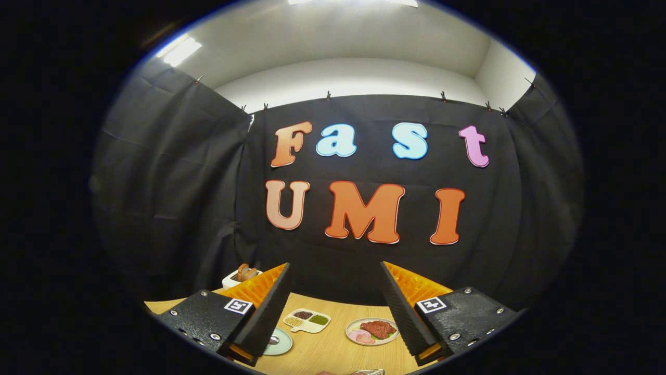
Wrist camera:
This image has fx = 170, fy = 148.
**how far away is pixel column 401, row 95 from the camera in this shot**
approximately 32.4 inches

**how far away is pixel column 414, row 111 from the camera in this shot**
approximately 31.1 inches

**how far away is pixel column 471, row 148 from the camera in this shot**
approximately 26.6 inches

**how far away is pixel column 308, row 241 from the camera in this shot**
approximately 33.4 inches

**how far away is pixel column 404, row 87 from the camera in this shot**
approximately 40.4 inches

